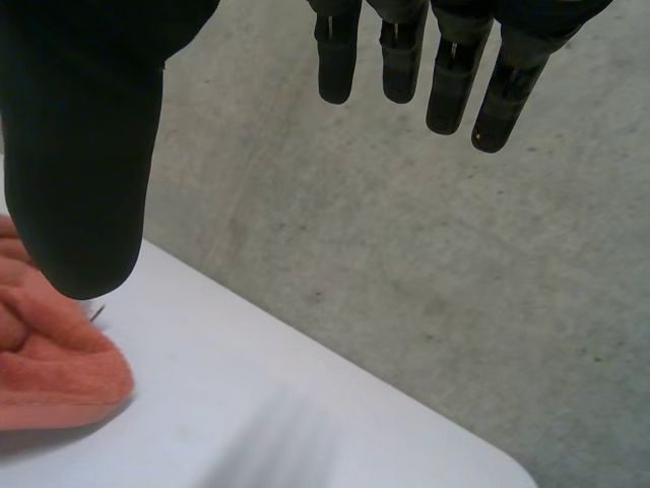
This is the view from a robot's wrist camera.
[INFO] range to the spot at column 630, row 203: 578mm.
[INFO] the spot at column 36, row 364 depth: 332mm.
[INFO] range the spot at column 72, row 315 to the spot at column 630, row 203: 727mm.
[INFO] closest between the spot at column 310, row 174 and the spot at column 107, row 306: The spot at column 107, row 306.
[INFO] the spot at column 432, row 198 camera depth: 644mm.
[INFO] farther target (the spot at column 316, row 329, the spot at column 72, row 315): The spot at column 316, row 329.
